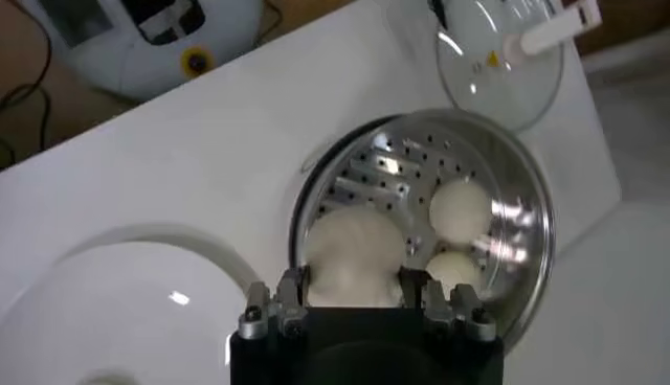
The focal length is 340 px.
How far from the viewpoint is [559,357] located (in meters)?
0.51

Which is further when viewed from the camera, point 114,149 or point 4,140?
point 4,140

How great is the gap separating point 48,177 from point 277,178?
0.28 m

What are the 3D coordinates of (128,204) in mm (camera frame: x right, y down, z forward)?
(-278, 14, 450)

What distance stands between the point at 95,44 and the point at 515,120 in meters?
0.98

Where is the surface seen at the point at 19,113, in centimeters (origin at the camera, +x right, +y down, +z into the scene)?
(-90.4, -22.8, 96.3)

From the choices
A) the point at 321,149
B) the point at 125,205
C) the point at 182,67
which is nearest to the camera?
the point at 125,205

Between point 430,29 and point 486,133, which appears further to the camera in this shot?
point 430,29

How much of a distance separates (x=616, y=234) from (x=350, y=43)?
0.64m

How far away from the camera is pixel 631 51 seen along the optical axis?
1050 millimetres

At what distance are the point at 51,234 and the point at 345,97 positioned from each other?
1.428 ft

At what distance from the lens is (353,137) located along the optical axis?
14.38 inches

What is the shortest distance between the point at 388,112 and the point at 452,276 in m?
0.28

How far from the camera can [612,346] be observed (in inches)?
19.06

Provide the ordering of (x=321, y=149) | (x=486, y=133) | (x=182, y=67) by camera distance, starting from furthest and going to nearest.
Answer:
(x=182, y=67) → (x=321, y=149) → (x=486, y=133)

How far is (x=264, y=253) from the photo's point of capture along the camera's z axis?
0.51 m

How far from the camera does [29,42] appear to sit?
3.132 ft

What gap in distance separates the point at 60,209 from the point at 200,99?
223 millimetres

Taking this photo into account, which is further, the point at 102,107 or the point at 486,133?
the point at 102,107

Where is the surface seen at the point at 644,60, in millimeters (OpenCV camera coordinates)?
(938, -411, 1046)

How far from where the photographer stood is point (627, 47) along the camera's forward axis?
1.06 m

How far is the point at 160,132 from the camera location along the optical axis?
1.499ft

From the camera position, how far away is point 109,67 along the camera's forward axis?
33.76 inches
